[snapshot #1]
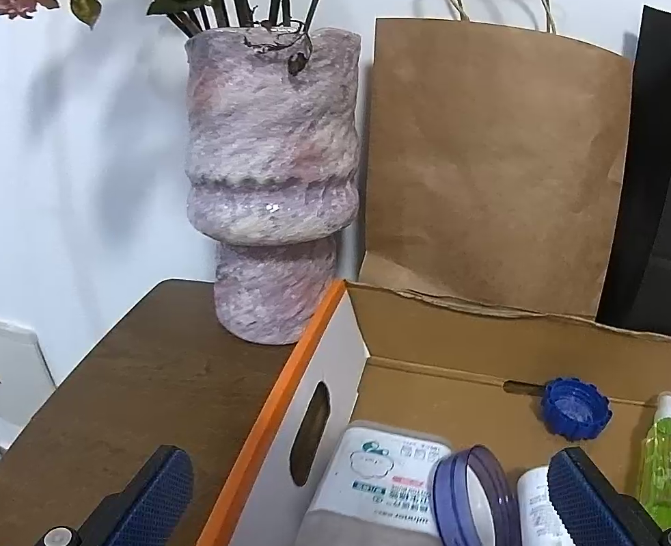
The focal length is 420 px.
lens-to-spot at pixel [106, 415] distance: 255 mm.
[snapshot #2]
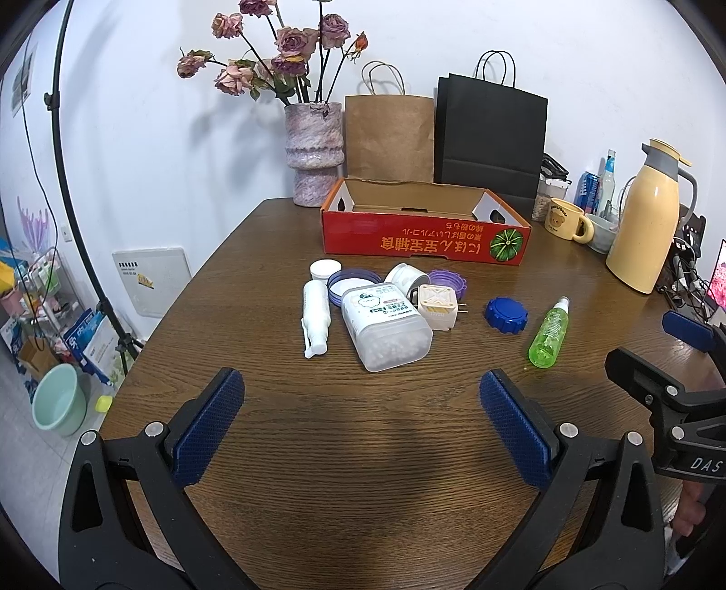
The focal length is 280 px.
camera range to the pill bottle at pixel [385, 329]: 229 mm.
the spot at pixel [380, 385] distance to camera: 234 mm.
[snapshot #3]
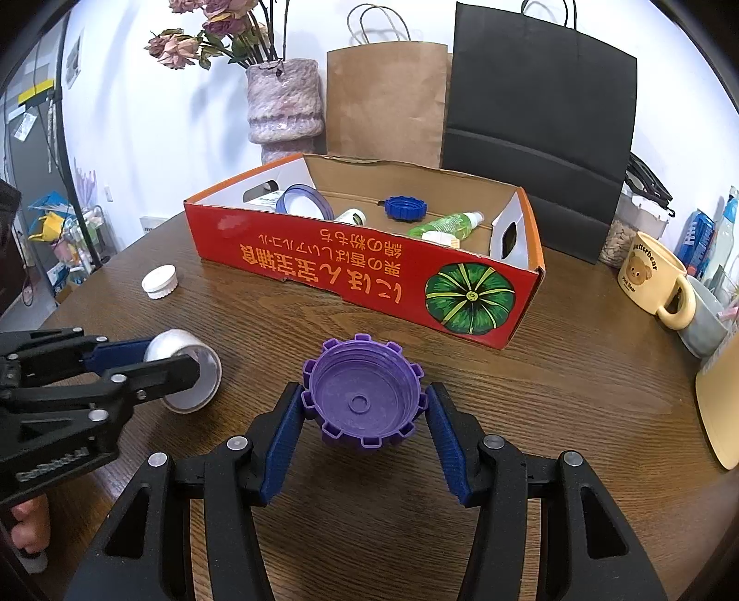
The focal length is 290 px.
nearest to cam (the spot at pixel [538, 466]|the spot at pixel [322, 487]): The spot at pixel [538, 466].
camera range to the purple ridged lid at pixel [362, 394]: 118 mm.
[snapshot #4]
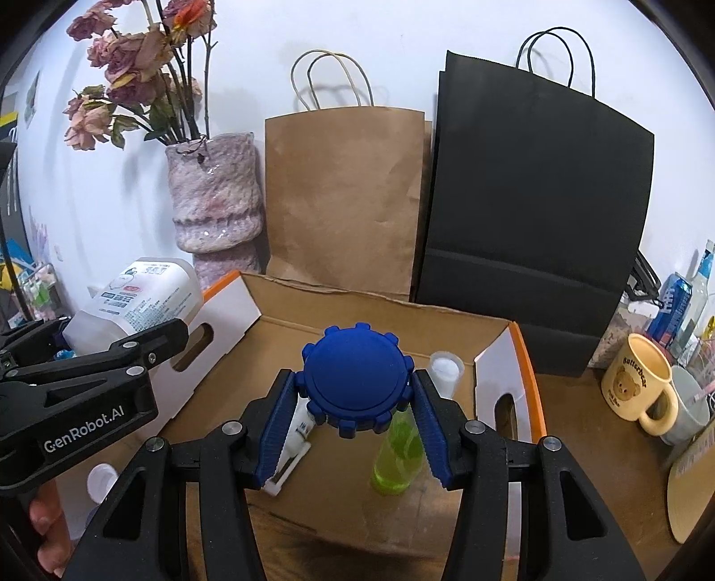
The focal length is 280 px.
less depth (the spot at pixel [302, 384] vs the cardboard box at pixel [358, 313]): The spot at pixel [302, 384].
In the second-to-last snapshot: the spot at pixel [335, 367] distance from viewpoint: 125 mm.
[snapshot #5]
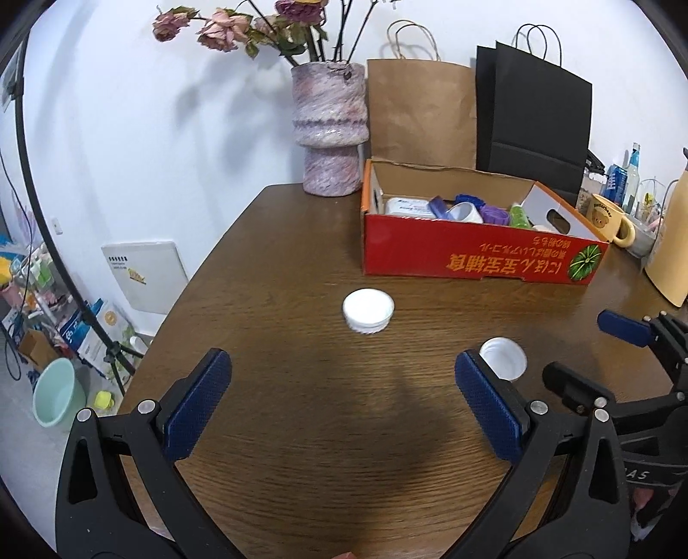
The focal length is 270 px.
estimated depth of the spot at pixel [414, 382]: 174 mm.
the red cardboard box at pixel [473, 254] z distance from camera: 241 mm.
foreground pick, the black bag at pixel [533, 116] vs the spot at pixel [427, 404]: The spot at pixel [427, 404].
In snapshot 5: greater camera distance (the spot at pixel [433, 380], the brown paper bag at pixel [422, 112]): The brown paper bag at pixel [422, 112].
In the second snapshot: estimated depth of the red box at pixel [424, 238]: 396 mm.
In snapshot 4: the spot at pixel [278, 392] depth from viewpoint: 93 mm.
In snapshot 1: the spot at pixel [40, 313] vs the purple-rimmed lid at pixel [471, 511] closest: The purple-rimmed lid at pixel [471, 511].
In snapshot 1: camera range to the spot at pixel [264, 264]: 304 mm.
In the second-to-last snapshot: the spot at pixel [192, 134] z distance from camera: 230 mm.
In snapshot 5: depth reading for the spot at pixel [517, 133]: 344 mm.
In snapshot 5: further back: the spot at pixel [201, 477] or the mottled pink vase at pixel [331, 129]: The mottled pink vase at pixel [331, 129].
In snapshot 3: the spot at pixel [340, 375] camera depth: 123 mm.
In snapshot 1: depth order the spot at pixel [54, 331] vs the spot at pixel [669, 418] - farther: The spot at pixel [54, 331].
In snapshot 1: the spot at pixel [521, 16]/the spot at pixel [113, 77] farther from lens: The spot at pixel [113, 77].
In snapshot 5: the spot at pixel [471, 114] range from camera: 379 mm.
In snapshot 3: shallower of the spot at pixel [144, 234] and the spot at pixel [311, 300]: The spot at pixel [311, 300].
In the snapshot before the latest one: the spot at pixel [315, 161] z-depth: 285 mm.
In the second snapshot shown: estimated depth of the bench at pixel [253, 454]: 174 mm.
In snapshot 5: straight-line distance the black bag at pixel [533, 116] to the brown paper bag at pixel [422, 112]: 216 mm.
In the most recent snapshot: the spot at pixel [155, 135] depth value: 473 mm.
